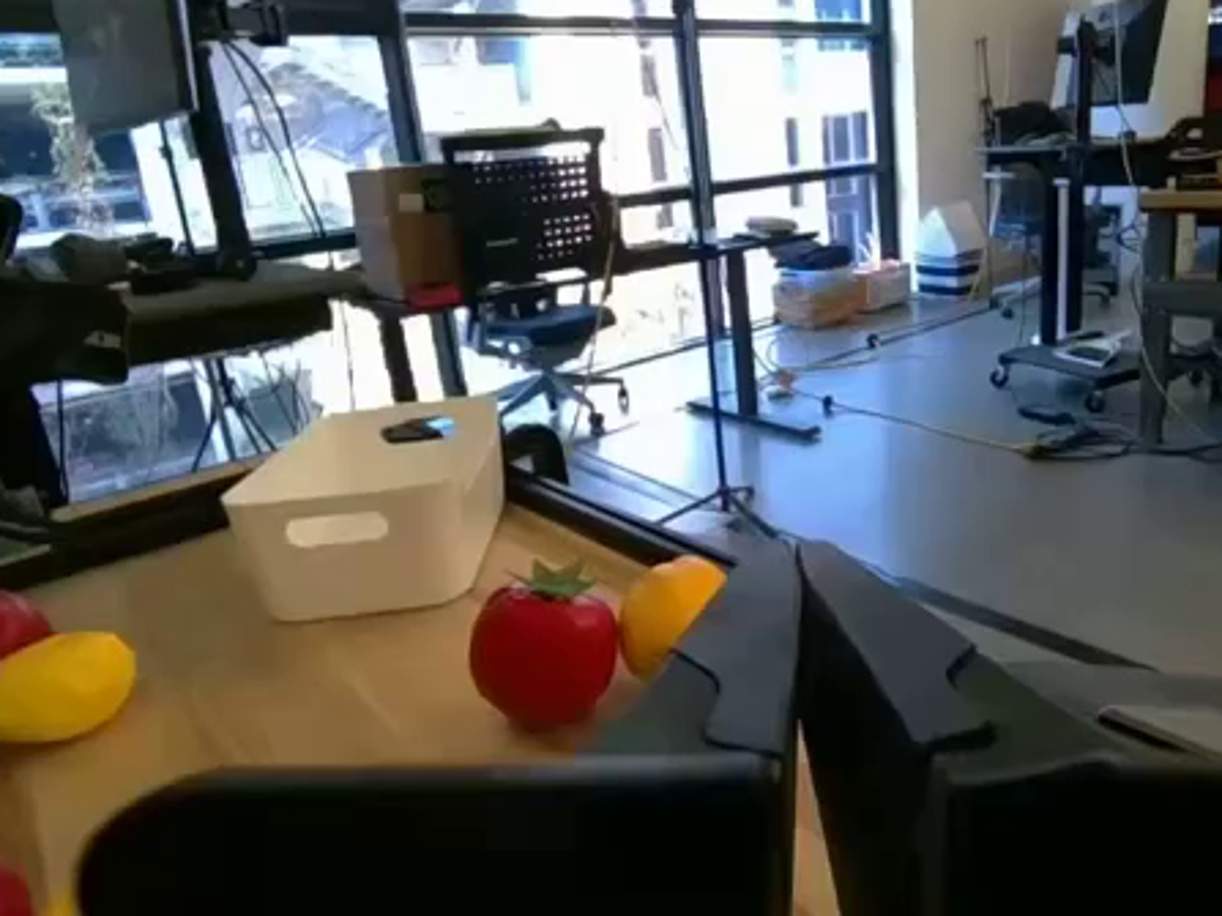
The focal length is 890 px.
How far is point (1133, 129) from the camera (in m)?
3.770
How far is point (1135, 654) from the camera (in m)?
1.942
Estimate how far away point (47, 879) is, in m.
0.342
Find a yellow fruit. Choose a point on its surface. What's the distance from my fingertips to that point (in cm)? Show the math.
Where the fingertips would meet: pixel (807, 577), depth ≈ 10.9 cm
Yellow fruit: pixel (53, 693), depth ≈ 41.6 cm
Forward = object depth - fingertip depth = 41.6 - 10.9 = 30.7 cm
Right of the fingertips ≈ -32.8 cm
Down from the fingertips ≈ 10.8 cm
Total distance = √(forward² + right² + down²) = √(30.7² + (-32.8)² + 10.8²) = 46.2 cm
